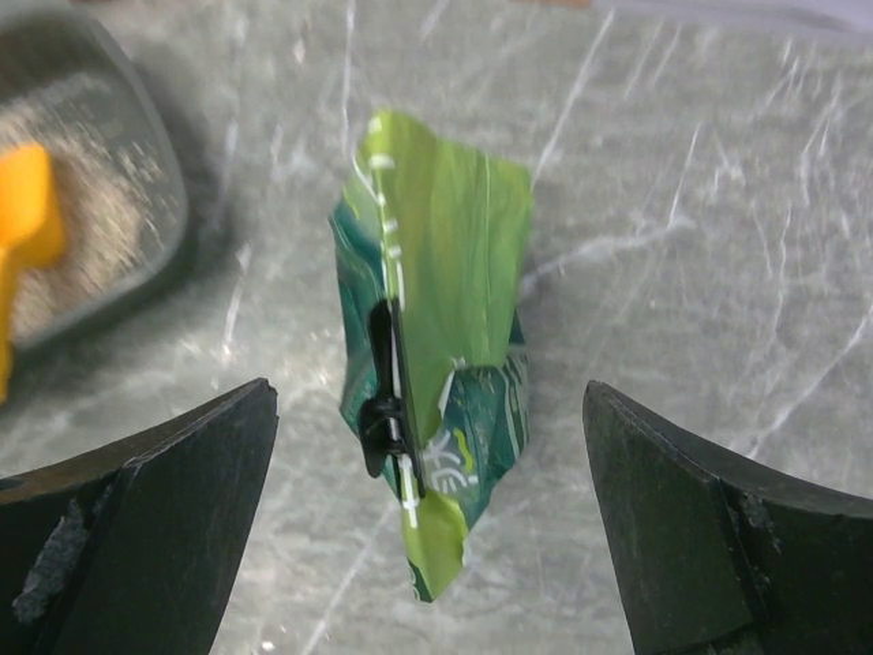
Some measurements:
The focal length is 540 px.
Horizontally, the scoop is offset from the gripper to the left.
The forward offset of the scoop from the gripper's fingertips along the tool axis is 22.1 centimeters.
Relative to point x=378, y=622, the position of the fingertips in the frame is higher.
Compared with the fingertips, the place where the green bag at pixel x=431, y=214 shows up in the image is higher.
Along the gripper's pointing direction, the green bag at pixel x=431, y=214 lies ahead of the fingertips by 13.7 centimeters.
